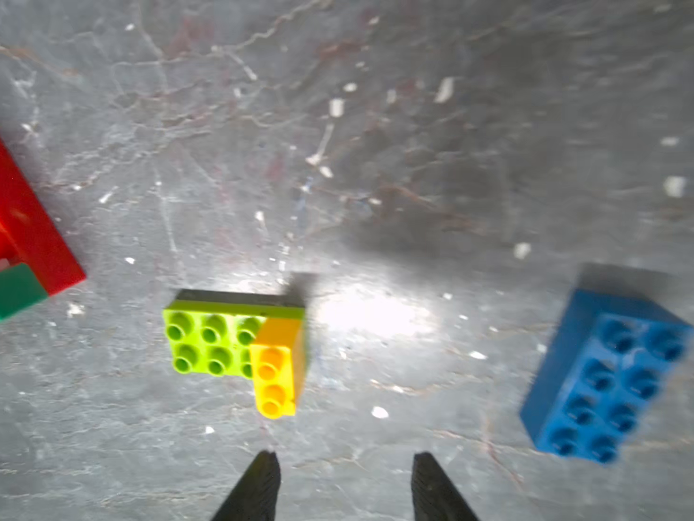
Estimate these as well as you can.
Operator: If things can only be pushed rightward in the camera's view, which of the blue brick at pixel x=608, y=379 or the yellow brick at pixel x=276, y=372 should be pushed to widen the gap between them?
Robot: the blue brick
Operator: If the lime-green brick at pixel x=207, y=333 and the blue brick at pixel x=608, y=379 are sorted by x with reverse=False, which ends up last, the lime-green brick at pixel x=207, y=333 or the blue brick at pixel x=608, y=379?
Robot: the blue brick
Operator: Suppose the lime-green brick at pixel x=207, y=333 gets bumped rightward in the photo. Does that move it toward the centre?
Robot: yes
